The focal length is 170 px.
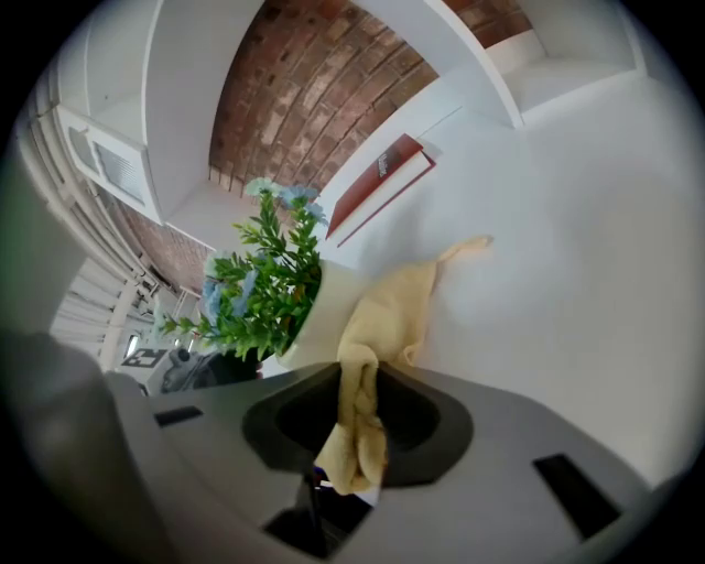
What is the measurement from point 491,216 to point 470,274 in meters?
0.060

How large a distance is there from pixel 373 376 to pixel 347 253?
0.251 metres

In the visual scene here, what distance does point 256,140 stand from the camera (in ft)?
1.330

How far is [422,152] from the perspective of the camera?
20.4 centimetres

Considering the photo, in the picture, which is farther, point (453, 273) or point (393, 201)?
point (393, 201)

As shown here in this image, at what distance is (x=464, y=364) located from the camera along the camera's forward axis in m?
0.094

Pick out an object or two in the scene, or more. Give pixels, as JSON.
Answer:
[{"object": "yellow cloth", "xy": [384, 320]}]

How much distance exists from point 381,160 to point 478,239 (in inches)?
11.58

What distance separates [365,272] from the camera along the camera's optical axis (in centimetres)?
23.6

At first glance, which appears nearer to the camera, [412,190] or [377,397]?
[377,397]

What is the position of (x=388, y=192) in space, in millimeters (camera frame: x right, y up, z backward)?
(51, 150, -260)

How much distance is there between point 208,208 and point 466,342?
769mm

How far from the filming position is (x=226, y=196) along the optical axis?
507 mm

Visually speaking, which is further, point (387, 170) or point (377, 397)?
point (387, 170)

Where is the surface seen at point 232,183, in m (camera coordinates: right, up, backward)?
(-0.534, 0.416, -0.552)

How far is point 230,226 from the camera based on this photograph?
49.8cm

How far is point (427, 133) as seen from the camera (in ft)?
0.930

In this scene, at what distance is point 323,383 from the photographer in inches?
3.10
